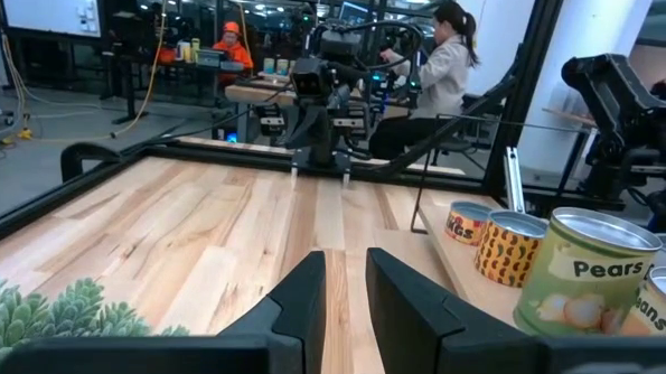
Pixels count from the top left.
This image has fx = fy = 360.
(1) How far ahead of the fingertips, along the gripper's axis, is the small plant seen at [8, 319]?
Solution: 1.7 centimetres
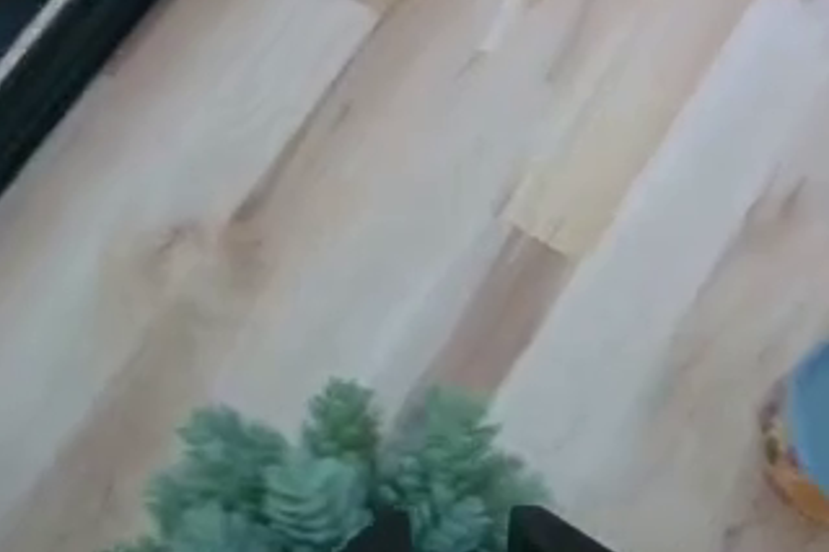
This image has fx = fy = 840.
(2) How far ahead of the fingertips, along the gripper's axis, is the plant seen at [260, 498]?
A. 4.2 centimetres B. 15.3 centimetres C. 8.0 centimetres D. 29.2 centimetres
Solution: C.
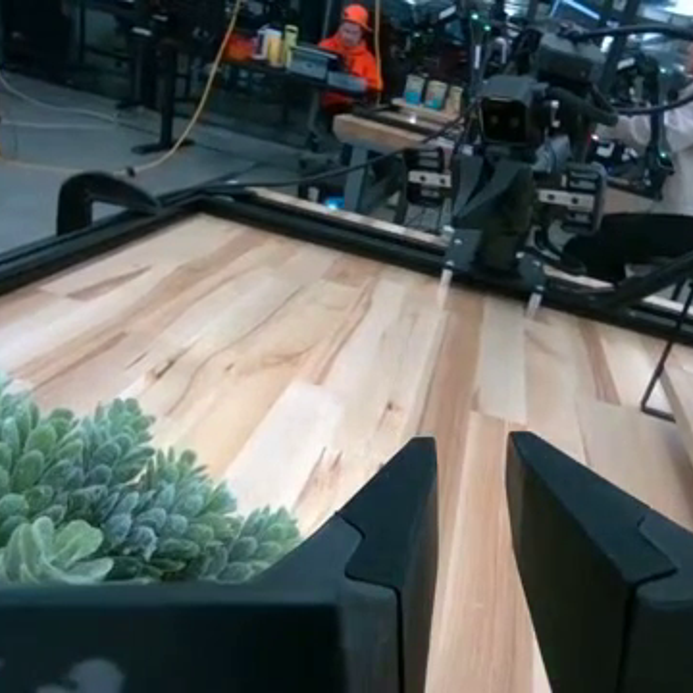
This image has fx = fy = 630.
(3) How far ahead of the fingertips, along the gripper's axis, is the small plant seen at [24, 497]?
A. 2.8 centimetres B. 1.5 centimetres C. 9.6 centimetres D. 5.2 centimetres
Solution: B.
